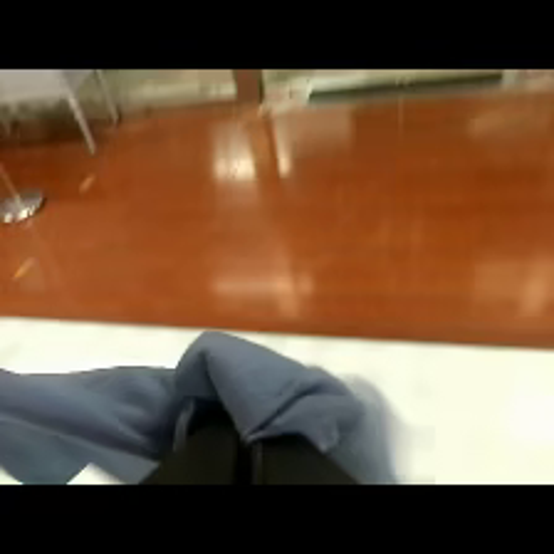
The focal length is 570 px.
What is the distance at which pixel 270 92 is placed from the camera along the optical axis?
1.404m

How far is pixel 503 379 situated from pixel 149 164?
0.892 meters

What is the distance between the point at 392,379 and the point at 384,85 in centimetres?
82.7

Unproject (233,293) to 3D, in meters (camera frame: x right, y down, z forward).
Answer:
(-0.011, -0.025, 0.949)

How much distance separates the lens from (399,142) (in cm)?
114.6

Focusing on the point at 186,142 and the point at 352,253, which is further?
the point at 186,142

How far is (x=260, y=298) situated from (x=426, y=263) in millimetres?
269

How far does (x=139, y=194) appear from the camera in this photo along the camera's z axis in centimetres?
121.8

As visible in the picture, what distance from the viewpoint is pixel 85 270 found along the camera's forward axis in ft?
3.530

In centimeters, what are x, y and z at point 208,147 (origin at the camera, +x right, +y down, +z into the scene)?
(-7.2, -36.6, 129.0)

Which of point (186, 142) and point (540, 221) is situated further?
point (186, 142)

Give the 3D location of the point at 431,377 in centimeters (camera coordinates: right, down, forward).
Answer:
(25.6, 9.3, 75.9)

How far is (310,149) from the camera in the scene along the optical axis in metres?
1.196

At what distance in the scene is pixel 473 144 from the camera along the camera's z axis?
3.564 feet

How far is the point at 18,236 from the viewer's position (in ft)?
3.955

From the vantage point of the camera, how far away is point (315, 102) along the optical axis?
4.346 feet

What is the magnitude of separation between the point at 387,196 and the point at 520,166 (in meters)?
0.236

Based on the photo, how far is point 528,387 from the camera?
27.96 inches

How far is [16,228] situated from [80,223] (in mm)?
156

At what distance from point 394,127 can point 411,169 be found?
0.160 meters
